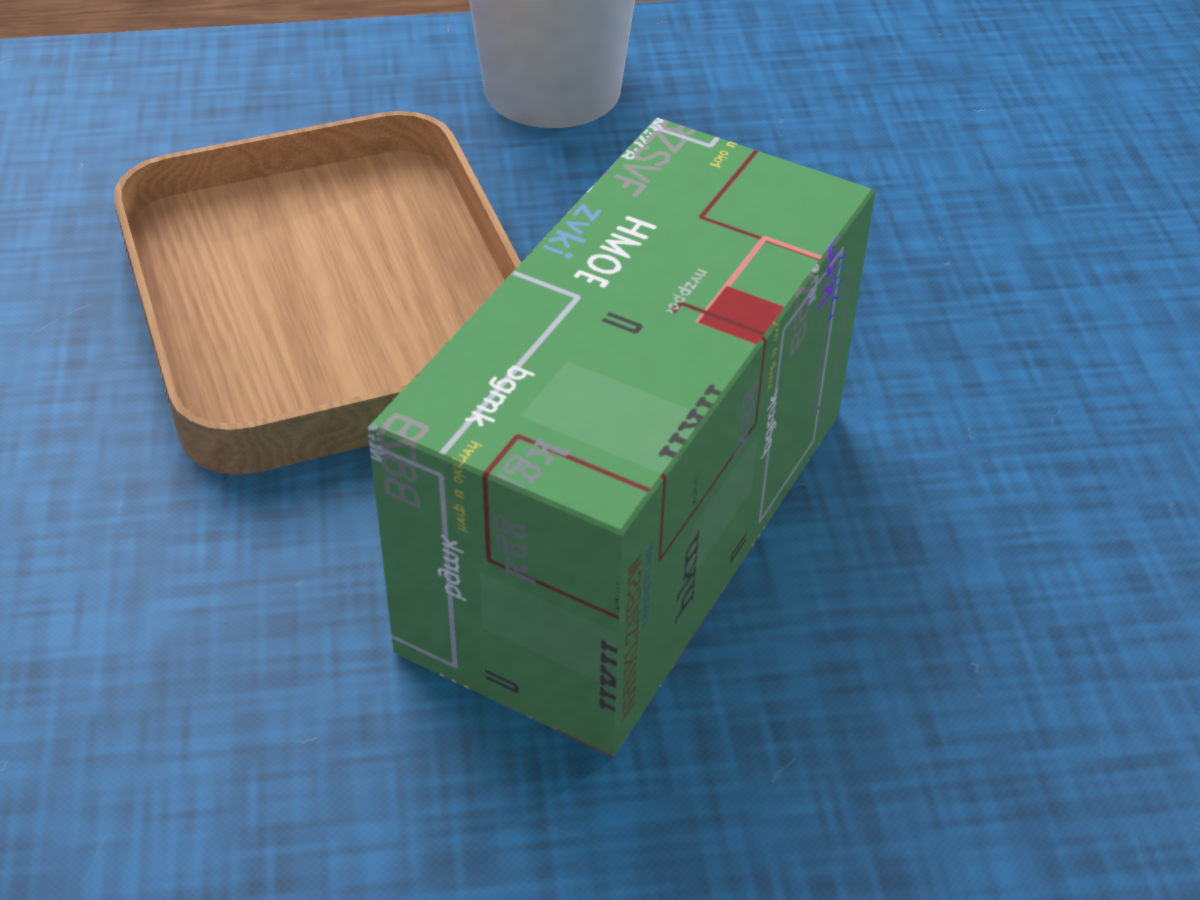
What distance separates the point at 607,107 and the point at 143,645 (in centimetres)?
24.9

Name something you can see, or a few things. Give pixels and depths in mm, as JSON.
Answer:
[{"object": "box", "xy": [618, 428], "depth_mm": 353}]

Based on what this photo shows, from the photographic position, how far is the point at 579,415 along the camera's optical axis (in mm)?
355

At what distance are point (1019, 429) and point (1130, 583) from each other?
0.188ft

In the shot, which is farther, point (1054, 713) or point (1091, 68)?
point (1091, 68)

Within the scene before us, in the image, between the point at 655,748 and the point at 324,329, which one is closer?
the point at 655,748

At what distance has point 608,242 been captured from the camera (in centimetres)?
39.5

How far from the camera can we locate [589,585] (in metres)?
0.349

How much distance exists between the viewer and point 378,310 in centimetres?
49.0

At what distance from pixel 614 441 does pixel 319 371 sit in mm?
147

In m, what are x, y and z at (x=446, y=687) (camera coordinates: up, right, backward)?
(-0.056, -0.036, -0.401)

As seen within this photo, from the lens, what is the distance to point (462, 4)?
231.9 centimetres

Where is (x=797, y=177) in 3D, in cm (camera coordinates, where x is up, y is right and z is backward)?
(6.6, 4.8, -41.4)

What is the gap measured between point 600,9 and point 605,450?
0.738 ft

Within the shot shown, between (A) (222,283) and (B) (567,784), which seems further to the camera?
(A) (222,283)

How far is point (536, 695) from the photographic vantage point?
0.387 m

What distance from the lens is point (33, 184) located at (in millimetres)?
533

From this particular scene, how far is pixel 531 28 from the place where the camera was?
528 millimetres
